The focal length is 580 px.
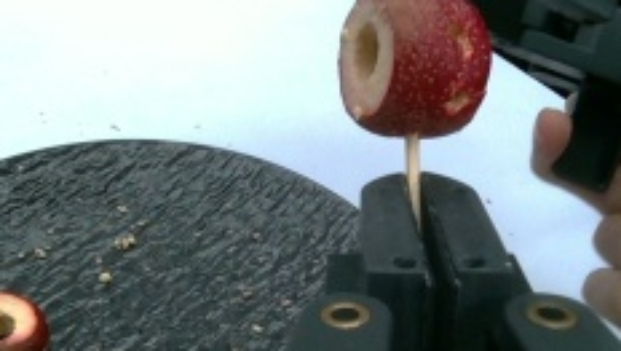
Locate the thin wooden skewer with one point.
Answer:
[410,156]

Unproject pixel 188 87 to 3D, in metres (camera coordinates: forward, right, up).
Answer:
(0.350, -0.071, 0.052)

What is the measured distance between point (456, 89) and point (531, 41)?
8.2cm

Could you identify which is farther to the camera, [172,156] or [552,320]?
[172,156]

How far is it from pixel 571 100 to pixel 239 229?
0.144 meters

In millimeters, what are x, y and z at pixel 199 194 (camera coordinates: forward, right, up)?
(257, -48, -8)

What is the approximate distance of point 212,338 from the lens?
21.1 cm

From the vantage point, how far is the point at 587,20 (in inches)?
4.38

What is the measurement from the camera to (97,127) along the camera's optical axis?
30.0cm

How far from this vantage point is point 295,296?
23.3cm

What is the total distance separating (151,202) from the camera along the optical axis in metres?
0.249

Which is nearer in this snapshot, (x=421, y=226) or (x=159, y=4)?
(x=421, y=226)

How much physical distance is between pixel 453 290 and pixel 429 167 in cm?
28.2

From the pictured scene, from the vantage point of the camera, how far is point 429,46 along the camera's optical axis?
81 millimetres

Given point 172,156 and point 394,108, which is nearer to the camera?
point 394,108

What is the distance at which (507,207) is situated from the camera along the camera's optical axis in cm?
33.8

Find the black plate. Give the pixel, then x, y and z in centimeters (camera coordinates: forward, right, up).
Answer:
(186, 258), at (23.5, -4.9, -3.3)

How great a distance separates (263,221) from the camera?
0.839ft

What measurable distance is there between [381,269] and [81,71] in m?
0.300
